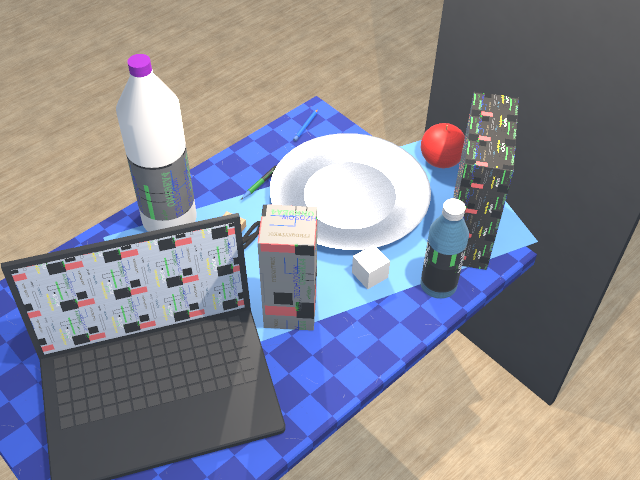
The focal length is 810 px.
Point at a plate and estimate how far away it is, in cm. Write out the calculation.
Position in the image: (354, 189)
Opposite edges: (270, 191), (430, 191)
Span in pixels = 430 − 270 = 160 px
True span ≈ 26.3 cm
Depth = focal length × true span / span in pixels = 810 × 26.3 / 160 = 133.1 cm
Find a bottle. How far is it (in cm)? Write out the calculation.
Position in the image: (445, 251)
Opposite edges: (427, 245), (464, 251)
Span in pixels = √((464 − 427)² + (251 − 245)²) = 37 px
True span ≈ 5.1 cm
Depth = focal length × true span / span in pixels = 810 × 5.1 / 37 = 111.6 cm
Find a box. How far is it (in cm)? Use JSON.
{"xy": [486, 171], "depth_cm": 110.1}
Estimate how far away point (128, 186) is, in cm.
262.9
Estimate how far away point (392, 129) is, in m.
2.820
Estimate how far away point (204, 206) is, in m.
1.335
